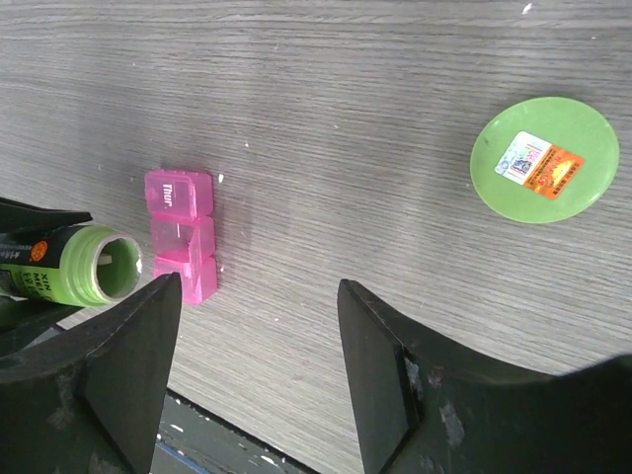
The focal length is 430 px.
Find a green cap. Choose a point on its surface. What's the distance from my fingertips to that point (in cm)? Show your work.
Where the fingertips would meet: at (255, 286), depth ≈ 14.9 cm
Green cap: at (545, 153), depth ≈ 16.2 cm
Ahead = object depth − fingertip depth = 16.2 − 14.9 = 1.3 cm
Right of the fingertips ≈ 11.1 cm
Down from the fingertips ≈ -4.9 cm
Total distance = √(ahead² + right² + down²) = √(1.3² + 11.1² + (-4.9)²) = 12.2 cm
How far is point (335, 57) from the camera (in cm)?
21.1
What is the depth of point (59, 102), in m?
0.326
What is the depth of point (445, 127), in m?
0.194
